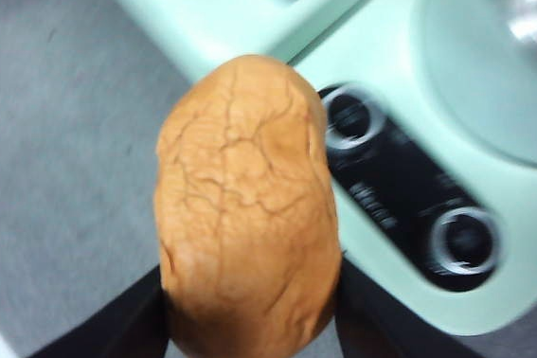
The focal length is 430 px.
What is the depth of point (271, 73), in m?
0.113
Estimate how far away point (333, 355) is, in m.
0.271
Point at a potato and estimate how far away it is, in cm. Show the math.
Position in the image: (244, 219)
Edge pixels: (157, 229), (335, 209)
Span in pixels = sqrt((335 - 157)^2 + (229 - 209)^2) = 179 px
True span ≈ 4.3 cm
Distance = focal length * true span / span in pixels = 430 * 4.3 / 179 = 10.3 cm
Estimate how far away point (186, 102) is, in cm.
11.6
